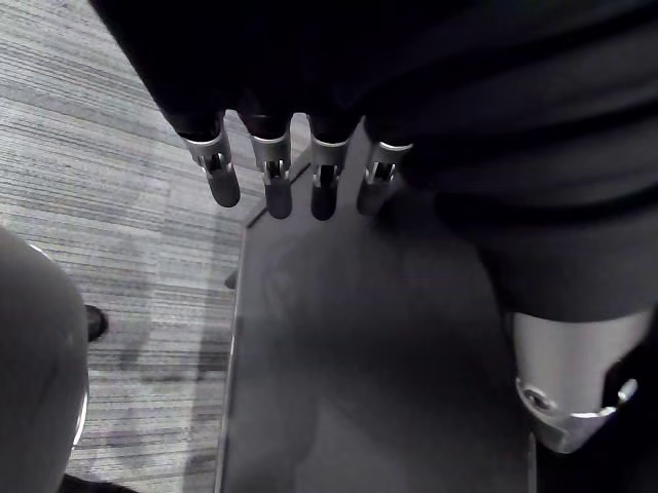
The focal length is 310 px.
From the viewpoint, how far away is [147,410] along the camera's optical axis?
517mm

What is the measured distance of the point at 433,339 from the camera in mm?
113

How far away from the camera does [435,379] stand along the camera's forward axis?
0.362 feet

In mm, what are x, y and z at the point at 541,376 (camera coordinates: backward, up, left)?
(-68, -26, -44)

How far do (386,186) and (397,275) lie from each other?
4.2cm

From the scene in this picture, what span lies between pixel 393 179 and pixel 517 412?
0.10 m

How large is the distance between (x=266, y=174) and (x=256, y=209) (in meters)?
0.20

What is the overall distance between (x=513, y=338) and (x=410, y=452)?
69mm

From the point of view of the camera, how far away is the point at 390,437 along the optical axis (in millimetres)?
125

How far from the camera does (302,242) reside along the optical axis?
0.750 ft

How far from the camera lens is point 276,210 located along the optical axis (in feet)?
0.59

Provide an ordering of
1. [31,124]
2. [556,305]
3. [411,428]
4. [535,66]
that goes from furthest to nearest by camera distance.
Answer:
[31,124], [411,428], [556,305], [535,66]

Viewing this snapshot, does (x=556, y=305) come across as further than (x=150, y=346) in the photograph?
No

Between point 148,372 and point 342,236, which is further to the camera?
point 148,372

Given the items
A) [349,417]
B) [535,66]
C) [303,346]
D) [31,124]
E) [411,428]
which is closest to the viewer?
[535,66]

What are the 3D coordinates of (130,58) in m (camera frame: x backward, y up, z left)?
(-0.070, 0.045, 0.047)

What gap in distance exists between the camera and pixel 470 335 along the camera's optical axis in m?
0.10

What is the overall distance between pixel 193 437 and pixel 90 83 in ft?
2.10

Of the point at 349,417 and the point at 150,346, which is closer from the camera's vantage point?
the point at 349,417

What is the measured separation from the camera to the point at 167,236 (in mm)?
563

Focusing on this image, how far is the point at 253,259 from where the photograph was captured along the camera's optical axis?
328 millimetres

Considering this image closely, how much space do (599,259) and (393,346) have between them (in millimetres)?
87

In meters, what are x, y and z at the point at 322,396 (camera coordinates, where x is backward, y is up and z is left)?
(-0.169, -0.078, 0.009)
